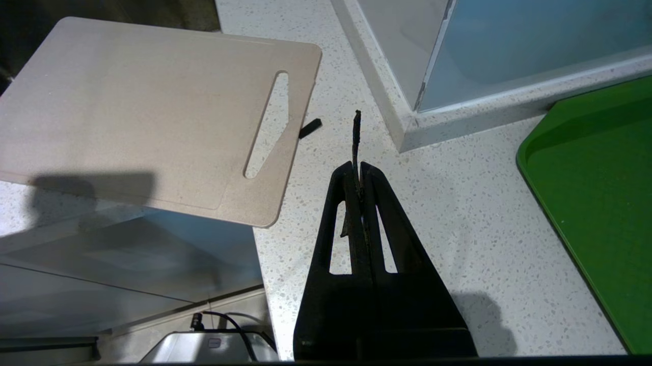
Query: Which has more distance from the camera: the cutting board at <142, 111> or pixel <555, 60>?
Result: The cutting board at <142, 111>.
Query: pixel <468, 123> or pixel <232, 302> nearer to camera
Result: Pixel <468, 123>.
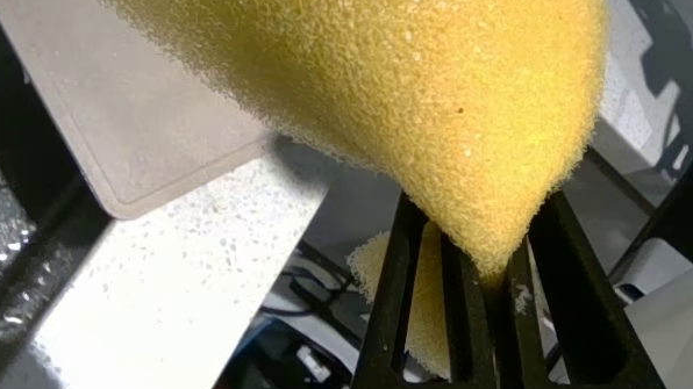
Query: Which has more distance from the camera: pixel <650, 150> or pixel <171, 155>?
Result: Pixel <650, 150>.
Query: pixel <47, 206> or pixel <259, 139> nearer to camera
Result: Pixel <259, 139>.
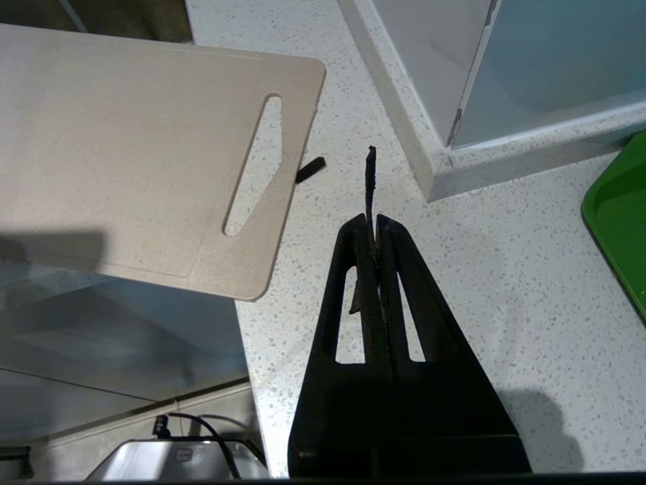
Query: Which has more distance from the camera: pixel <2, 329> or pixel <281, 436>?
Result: Pixel <2, 329>.
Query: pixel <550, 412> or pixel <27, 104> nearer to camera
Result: Pixel <550, 412>.
